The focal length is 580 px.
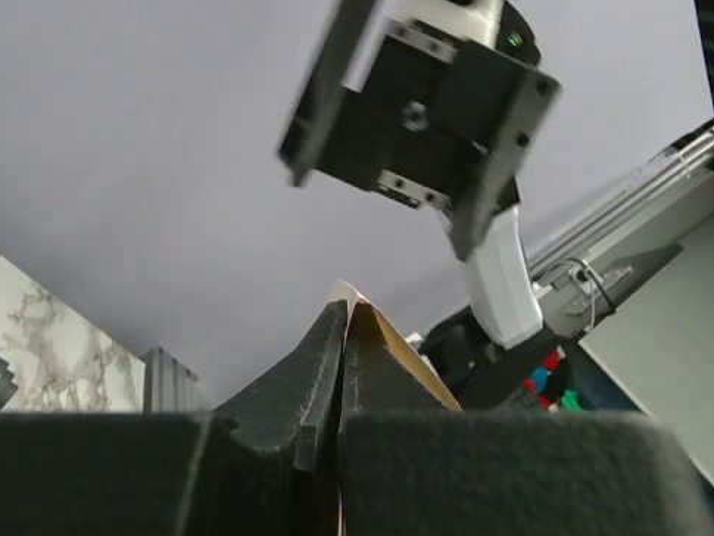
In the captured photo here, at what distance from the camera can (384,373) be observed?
0.10 m

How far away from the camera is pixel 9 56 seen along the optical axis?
62.3 cm

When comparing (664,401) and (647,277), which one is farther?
(664,401)

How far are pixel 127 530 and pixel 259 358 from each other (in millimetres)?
931

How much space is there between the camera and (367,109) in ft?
1.06

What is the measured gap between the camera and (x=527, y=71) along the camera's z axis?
0.30 m

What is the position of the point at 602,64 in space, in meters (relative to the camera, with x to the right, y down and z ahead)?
(0.356, -0.295, 0.808)

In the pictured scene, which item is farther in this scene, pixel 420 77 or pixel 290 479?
pixel 420 77

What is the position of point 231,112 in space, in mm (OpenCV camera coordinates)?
(-156, -194, 715)

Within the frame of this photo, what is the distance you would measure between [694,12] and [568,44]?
205mm

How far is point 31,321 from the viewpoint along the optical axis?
2.193 ft

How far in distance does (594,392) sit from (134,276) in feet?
8.73

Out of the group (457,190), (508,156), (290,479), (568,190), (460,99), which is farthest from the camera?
(568,190)

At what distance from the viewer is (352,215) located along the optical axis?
0.84 meters

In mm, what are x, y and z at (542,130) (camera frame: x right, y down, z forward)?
(277, -205, 843)

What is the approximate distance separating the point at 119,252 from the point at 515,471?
81.3 centimetres

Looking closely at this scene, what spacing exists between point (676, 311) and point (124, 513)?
3.32m

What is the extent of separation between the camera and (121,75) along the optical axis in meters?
0.66

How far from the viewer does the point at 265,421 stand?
75 millimetres

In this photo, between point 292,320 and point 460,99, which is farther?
point 292,320

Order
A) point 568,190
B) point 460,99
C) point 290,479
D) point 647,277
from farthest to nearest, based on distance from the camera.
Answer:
point 568,190 → point 647,277 → point 460,99 → point 290,479

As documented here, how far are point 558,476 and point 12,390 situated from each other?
565 millimetres

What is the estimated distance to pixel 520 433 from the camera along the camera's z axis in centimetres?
3.3
